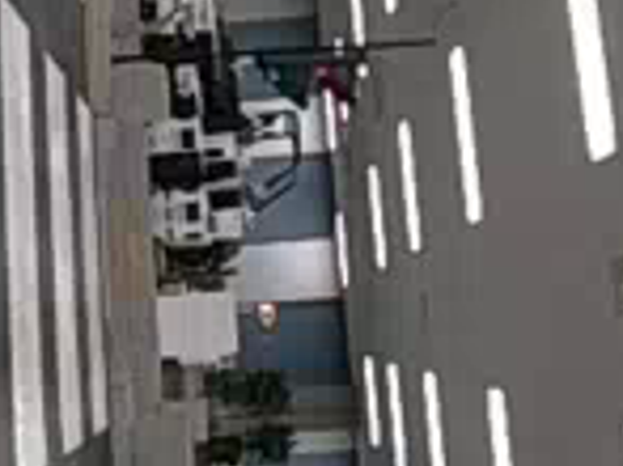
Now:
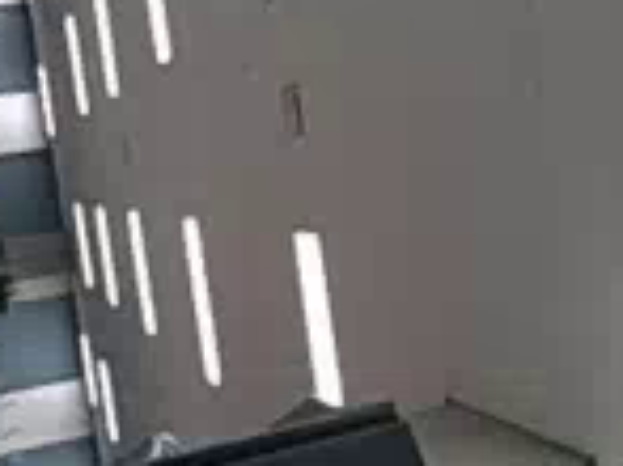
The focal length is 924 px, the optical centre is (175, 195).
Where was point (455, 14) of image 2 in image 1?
out of view
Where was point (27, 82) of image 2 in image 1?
[325, 230]
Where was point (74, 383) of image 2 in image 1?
out of view
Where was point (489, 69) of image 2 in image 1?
out of view
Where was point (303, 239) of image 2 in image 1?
out of view
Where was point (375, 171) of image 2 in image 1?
out of view
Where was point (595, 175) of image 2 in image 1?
out of view
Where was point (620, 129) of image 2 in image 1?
out of view
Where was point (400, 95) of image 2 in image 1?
out of view
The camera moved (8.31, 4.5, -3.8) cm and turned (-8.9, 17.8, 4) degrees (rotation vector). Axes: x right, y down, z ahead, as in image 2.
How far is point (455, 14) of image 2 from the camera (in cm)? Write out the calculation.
Match in image 1: out of view, so can't triangulate
Depth by eye: about 289.1 cm
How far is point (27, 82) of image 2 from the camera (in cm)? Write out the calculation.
Match in image 1: (325, 230)
Lens distortion: small
Corrected for the turn = (325, 230) rotated by (8.9, -17.8, -4) degrees = (32, 84)
Shift in x = 32 - 27 = 5 px, too small to triangulate
Depth by eye: about 1483.7 cm
